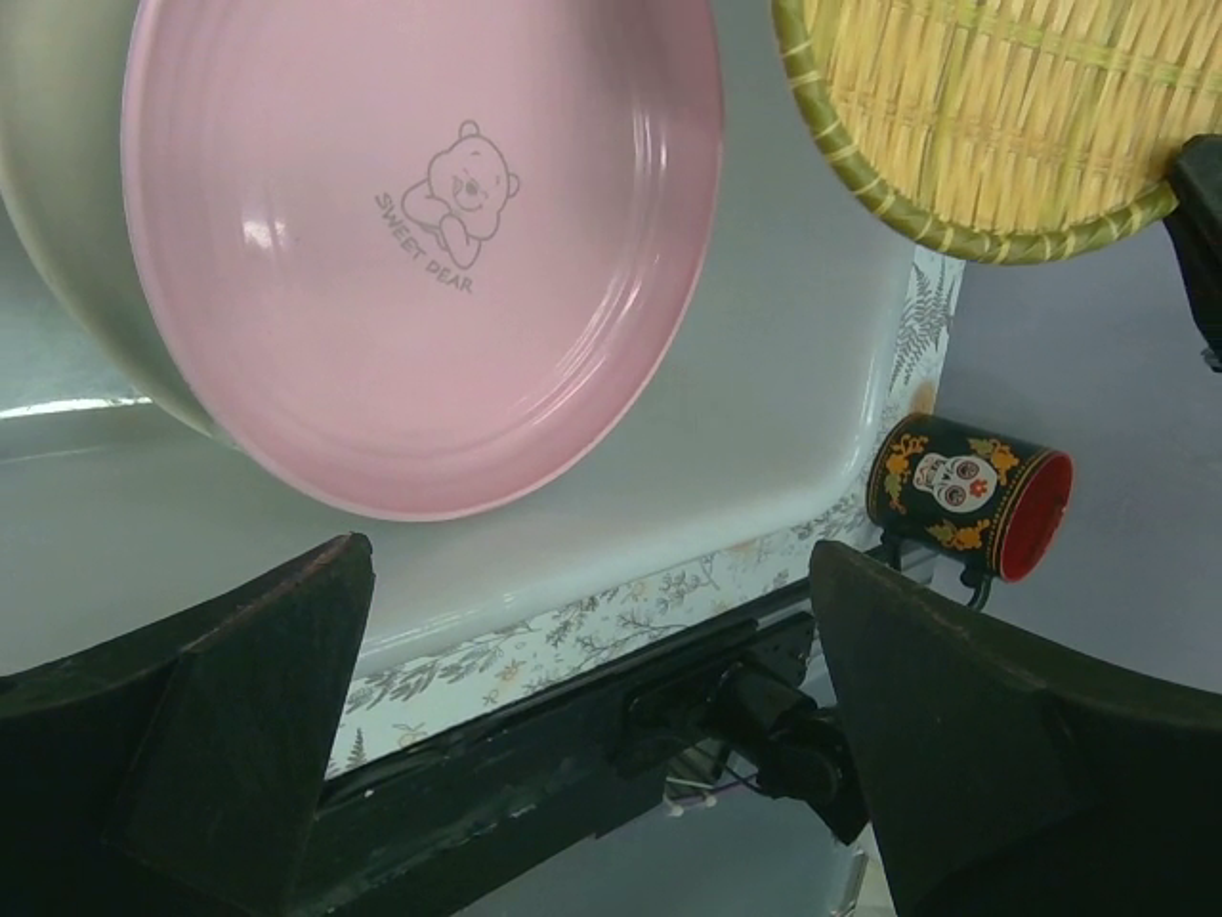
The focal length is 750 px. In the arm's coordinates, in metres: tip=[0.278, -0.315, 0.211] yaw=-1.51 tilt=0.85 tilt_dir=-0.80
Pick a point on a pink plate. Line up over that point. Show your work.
Pink plate: at (422, 218)
Spot straight below the gripper: (363, 431)
Offset right in the picture ~ 0.026 m
Offset up in the picture ~ 0.060 m
Picture right, in the arm's axes = (cos(yaw), sin(yaw)) = (cos(-1.51), sin(-1.51)) = (0.061, -0.998)
Picture up, in the arm's axes = (-sin(yaw), cos(yaw)) = (0.998, 0.061)
Move = offset right * picture right + offset up * picture up = 0.026 * (0.061, -0.998) + 0.060 * (0.998, 0.061) = (0.061, -0.022) m
Goal = tip + move = (0.278, -0.315) + (0.061, -0.022) = (0.339, -0.337) m
Length of the move = sqrt(0.061**2 + (-0.022)**2) = 0.065 m
Lined up before moving (within 0.02 m)? 0.065 >= 0.02, so no
